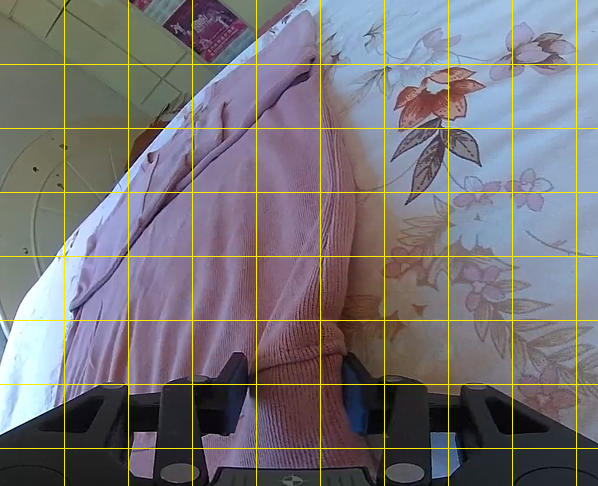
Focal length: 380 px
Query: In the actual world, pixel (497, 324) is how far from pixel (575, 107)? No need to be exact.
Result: 4 in
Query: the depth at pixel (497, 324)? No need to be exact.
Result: 5 in
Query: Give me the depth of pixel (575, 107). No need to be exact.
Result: 5 in
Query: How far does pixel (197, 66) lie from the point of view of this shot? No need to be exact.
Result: 91 in
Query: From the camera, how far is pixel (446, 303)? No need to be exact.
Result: 6 in
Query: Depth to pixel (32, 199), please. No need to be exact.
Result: 53 in
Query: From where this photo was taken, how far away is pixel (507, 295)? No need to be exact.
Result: 5 in
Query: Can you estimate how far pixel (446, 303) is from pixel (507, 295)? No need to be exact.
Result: 1 in
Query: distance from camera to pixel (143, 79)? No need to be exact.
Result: 91 in
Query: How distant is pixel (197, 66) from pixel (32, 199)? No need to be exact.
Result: 57 in
